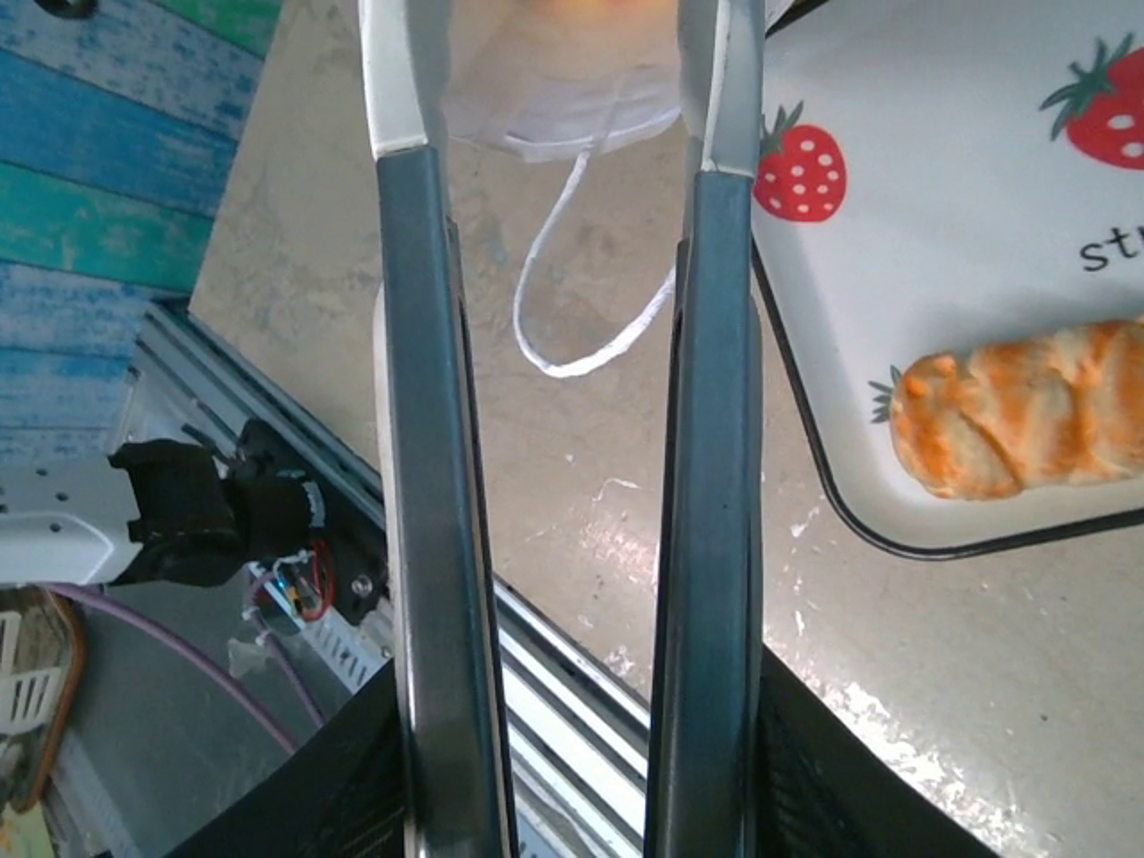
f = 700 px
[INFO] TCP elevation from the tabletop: 26.8 centimetres.
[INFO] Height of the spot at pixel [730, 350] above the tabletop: 27.5 centimetres.
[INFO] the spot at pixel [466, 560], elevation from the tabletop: 29.4 centimetres.
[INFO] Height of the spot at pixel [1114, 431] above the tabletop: 4.9 centimetres.
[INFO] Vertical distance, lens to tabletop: 35.1 centimetres.
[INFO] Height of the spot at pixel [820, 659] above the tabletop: 0.0 centimetres.
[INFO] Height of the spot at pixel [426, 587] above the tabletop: 29.6 centimetres.
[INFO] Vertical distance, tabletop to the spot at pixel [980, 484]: 4.6 centimetres.
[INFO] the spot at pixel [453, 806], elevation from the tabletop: 29.7 centimetres.
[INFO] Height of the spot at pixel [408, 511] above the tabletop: 29.7 centimetres.
